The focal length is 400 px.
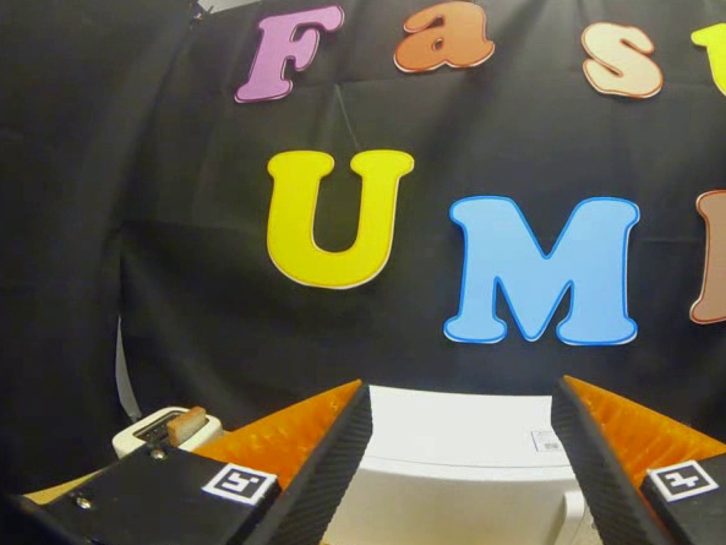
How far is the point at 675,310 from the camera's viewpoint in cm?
54.8

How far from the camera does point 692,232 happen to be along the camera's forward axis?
1.743 feet

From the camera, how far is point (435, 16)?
0.736m

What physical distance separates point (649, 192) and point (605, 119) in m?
0.185

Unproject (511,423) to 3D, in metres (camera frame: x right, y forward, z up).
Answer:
(0.191, 0.500, -0.249)

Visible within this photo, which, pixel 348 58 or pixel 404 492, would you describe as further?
pixel 348 58

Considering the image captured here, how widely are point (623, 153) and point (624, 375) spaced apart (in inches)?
18.58

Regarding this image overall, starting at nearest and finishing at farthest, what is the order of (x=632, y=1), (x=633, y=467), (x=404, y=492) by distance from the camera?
1. (x=633, y=467)
2. (x=404, y=492)
3. (x=632, y=1)

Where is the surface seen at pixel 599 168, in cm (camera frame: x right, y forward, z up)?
(41.1, 59.5, 20.7)

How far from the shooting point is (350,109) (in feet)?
2.518

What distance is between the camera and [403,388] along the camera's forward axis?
2.358 feet

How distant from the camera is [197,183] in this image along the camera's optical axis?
0.859m

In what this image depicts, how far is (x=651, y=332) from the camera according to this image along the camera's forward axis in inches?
22.21

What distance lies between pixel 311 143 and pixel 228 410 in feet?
2.319

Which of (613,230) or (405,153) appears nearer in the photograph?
(613,230)

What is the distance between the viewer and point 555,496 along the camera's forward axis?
0.346 m

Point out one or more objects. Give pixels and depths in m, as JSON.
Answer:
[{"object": "white microwave", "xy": [454, 488], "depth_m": 0.382}]

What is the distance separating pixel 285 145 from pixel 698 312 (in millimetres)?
902
